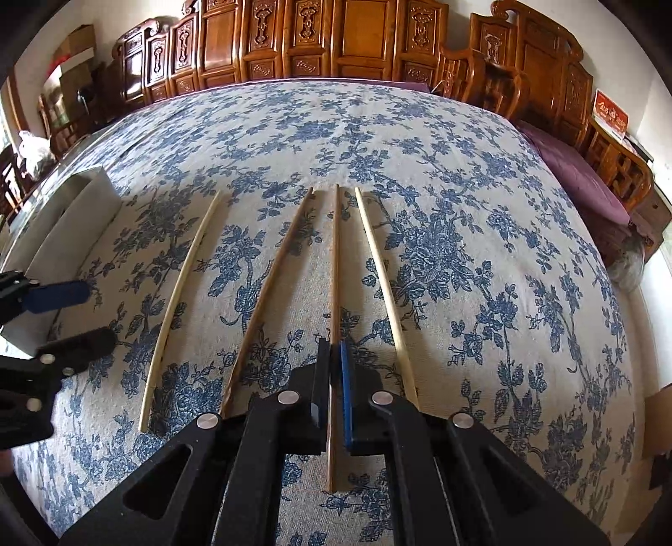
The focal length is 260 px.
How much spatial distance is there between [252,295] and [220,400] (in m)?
0.063

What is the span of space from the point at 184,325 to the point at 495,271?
20.8 centimetres

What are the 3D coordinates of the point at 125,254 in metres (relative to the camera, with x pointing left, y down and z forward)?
(0.179, -0.025, 0.167)

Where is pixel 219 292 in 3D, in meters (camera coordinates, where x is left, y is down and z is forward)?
(0.070, 0.006, 0.148)

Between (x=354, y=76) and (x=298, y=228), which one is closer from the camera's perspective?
(x=298, y=228)

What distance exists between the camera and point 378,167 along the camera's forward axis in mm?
221

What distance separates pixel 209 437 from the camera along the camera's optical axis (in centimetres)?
5.4

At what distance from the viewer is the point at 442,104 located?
36.8 centimetres

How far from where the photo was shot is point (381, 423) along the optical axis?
66 millimetres

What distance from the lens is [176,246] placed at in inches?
6.65

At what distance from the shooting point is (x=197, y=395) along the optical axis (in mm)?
113

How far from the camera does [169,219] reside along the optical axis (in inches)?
7.37

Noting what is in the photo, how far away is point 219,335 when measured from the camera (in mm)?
133

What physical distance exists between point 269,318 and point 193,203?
140 mm

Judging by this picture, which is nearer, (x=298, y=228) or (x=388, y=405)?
(x=388, y=405)

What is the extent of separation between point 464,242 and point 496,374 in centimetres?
9.8

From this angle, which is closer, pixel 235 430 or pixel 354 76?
pixel 235 430
